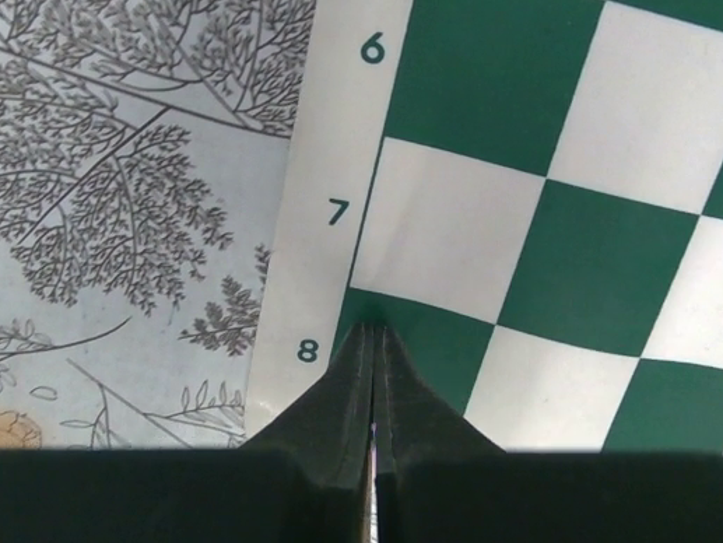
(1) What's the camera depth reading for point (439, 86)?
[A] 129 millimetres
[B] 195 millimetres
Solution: A
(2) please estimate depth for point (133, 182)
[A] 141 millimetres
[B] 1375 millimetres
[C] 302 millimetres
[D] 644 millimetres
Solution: A
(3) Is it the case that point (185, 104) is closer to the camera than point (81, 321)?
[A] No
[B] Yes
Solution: B
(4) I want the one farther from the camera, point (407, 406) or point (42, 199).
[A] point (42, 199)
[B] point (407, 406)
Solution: A
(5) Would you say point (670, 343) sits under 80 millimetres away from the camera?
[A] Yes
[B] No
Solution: B
